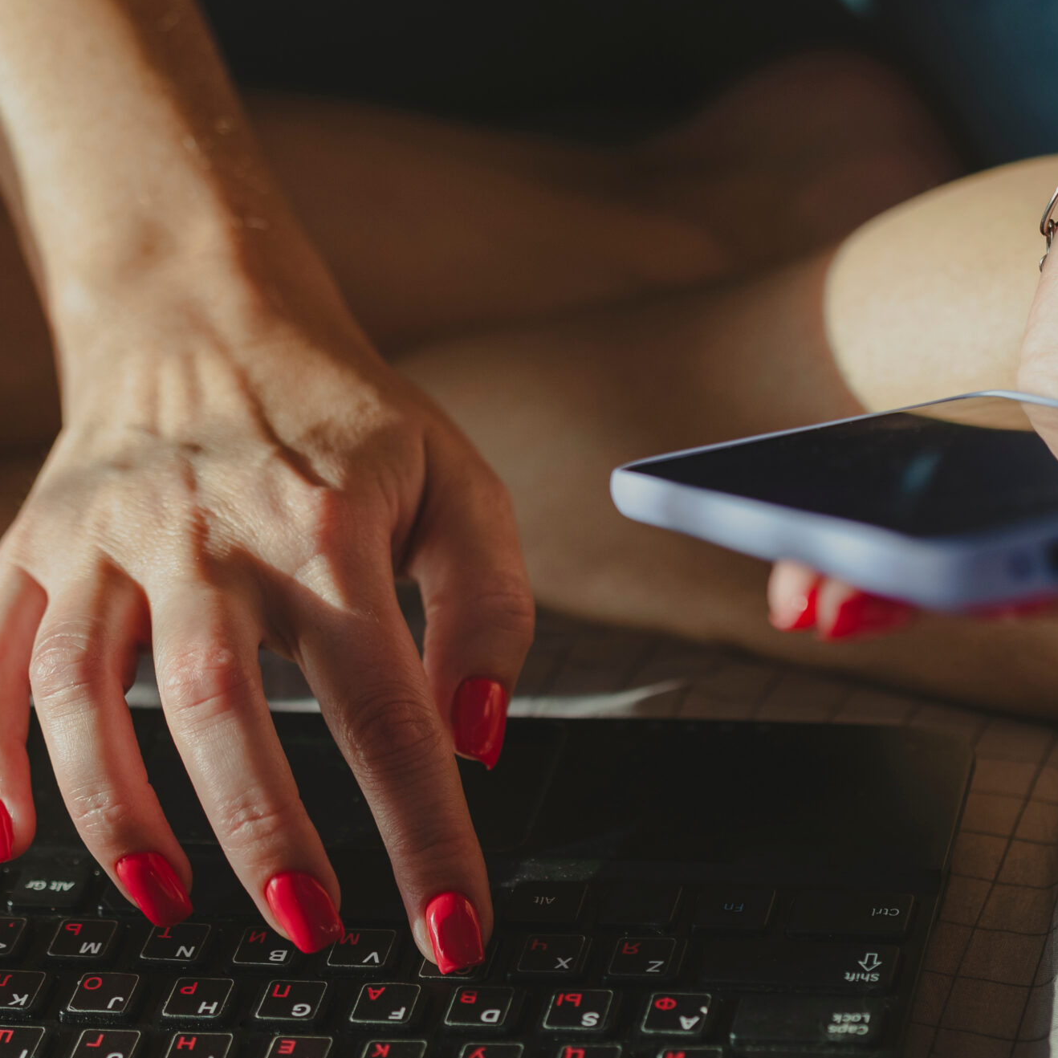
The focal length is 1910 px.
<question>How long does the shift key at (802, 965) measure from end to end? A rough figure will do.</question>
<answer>4 cm.</answer>
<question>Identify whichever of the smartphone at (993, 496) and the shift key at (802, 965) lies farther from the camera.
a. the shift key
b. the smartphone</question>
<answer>a.</answer>
